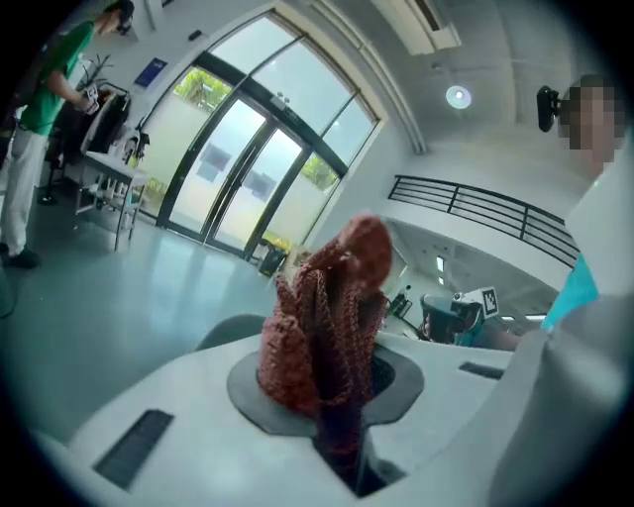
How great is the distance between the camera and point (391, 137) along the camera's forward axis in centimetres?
301.8

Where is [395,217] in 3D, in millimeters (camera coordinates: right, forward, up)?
(1735, 3156, 786)

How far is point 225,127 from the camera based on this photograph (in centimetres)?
165.9

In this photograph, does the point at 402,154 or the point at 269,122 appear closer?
the point at 269,122

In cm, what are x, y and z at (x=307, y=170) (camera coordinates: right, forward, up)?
(-23.2, 267.1, 156.2)

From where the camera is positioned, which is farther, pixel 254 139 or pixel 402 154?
pixel 402 154

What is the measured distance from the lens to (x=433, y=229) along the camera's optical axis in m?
2.492

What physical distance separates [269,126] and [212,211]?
5.539ft

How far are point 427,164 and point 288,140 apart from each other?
11.336 feet

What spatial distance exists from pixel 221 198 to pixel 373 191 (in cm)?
323.3

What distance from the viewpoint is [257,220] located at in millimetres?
2564

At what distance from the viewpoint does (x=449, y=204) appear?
246.1 centimetres

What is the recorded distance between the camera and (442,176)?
2711 millimetres

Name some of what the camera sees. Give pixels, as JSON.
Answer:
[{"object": "cloth", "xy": [327, 318]}]

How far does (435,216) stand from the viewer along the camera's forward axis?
2.532m

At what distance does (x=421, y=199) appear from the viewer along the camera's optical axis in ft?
9.766

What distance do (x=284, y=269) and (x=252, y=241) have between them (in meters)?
0.809
